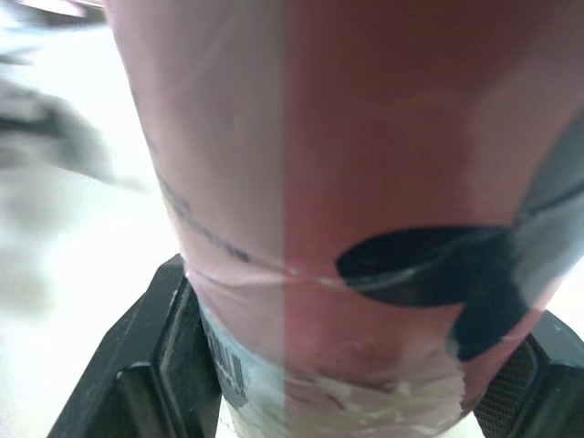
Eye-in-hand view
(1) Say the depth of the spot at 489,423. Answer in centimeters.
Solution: Estimated at 6.8 cm.
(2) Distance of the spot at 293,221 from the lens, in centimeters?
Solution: 4.6 cm or so.
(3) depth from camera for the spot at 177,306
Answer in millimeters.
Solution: About 63 mm from the camera.
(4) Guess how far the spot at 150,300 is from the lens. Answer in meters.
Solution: The spot at 150,300 sits about 0.062 m away.
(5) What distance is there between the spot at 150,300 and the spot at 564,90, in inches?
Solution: It's about 2.6 in.
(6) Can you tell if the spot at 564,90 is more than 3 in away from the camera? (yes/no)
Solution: No.
